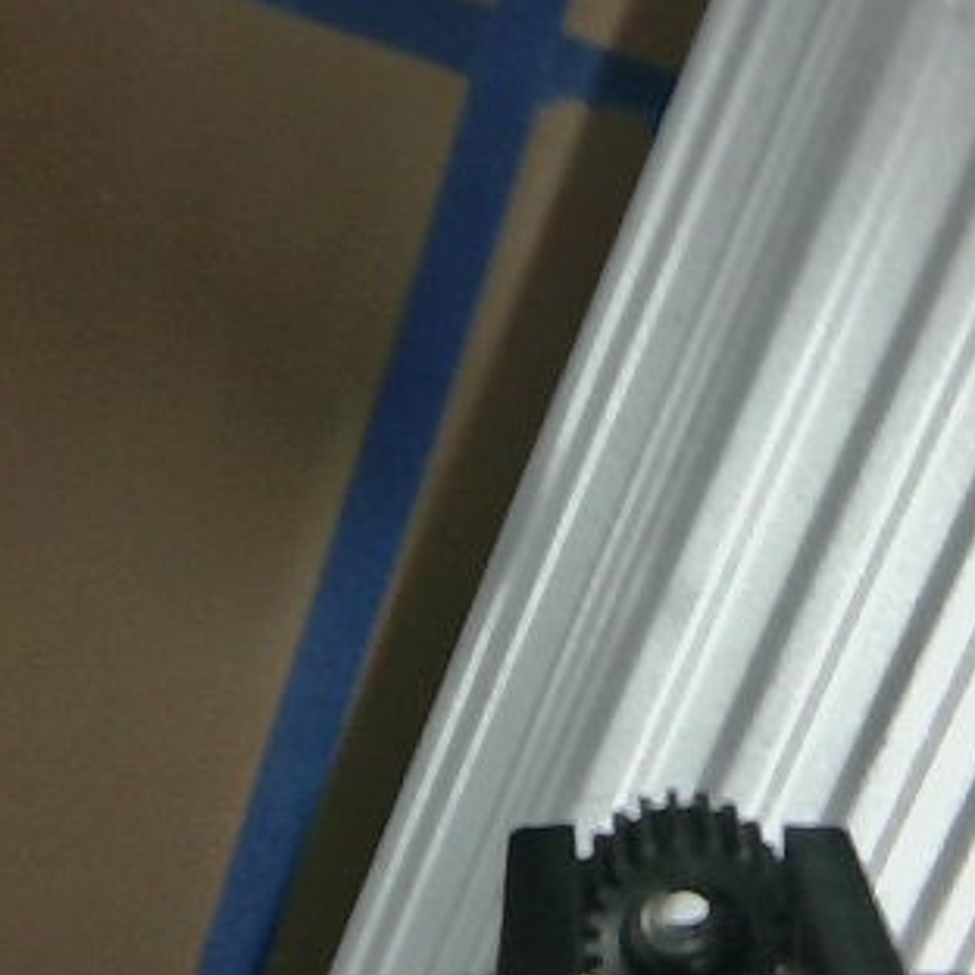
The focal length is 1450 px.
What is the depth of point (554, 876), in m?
0.15
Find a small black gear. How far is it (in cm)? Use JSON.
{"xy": [685, 917], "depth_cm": 14.8}
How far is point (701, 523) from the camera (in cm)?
21.5
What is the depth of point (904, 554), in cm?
21.8
